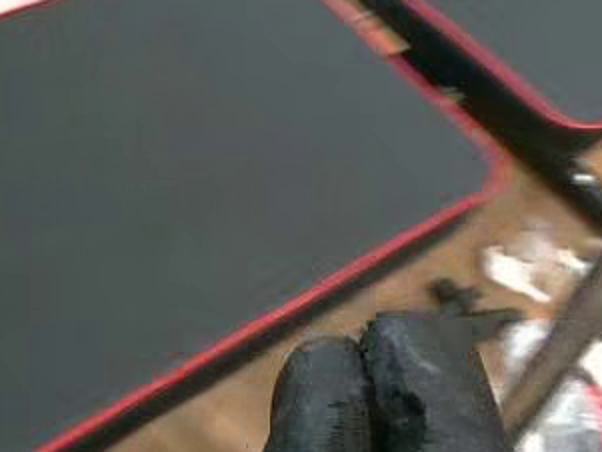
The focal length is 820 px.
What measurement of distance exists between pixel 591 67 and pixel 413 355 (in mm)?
493

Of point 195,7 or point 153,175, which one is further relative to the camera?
point 195,7

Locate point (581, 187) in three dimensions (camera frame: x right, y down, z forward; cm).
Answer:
(35.8, -5.0, 102.0)

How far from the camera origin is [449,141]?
0.476 m

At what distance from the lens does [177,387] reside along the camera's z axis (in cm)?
36.5

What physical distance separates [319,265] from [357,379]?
314 mm

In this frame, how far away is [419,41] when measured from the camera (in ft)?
1.887

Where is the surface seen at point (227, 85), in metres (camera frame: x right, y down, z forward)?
(-0.043, -0.082, 0.470)

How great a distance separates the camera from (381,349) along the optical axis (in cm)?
9.0

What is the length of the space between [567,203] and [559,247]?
0.080 metres

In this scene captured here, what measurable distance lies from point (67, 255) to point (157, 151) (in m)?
0.078

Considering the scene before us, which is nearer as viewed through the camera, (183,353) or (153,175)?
(183,353)

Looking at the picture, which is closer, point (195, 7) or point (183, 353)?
point (183, 353)

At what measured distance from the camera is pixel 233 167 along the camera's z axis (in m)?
0.434

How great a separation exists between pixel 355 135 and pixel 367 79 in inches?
2.04

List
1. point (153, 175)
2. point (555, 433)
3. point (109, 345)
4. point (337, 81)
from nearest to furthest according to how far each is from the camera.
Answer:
point (109, 345)
point (153, 175)
point (337, 81)
point (555, 433)

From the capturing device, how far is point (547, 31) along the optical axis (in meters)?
0.546

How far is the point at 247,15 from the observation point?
0.512 meters

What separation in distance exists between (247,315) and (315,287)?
3.7 cm

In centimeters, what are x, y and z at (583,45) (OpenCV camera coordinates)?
(19.1, -12.3, 54.1)

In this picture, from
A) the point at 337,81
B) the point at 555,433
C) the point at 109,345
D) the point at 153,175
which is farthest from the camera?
the point at 555,433

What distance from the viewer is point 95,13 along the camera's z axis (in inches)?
19.05

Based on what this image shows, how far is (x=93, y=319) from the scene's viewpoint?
371 mm
